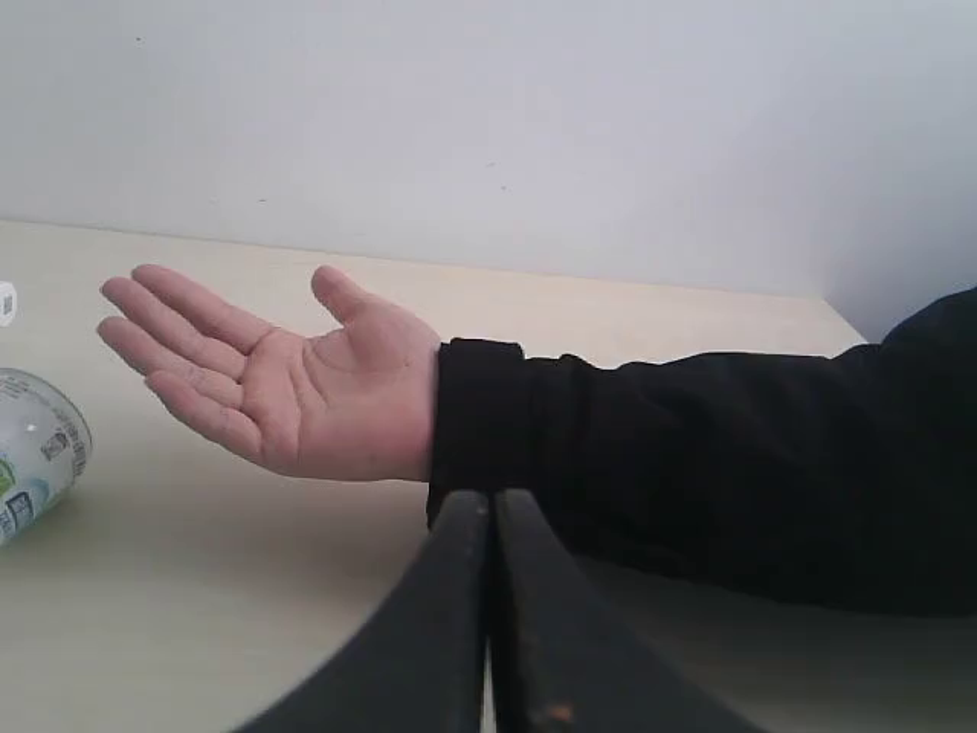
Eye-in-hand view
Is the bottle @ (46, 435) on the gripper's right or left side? Left, I think.
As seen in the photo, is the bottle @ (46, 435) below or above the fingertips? The bottle @ (46, 435) appears above the fingertips in the photo.
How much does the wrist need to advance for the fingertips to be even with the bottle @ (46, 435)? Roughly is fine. I'd say 21 cm.
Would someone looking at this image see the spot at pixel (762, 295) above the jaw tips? Yes.
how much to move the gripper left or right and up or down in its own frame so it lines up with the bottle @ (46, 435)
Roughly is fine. It's 20 cm to the left and 9 cm down in the gripper's frame.
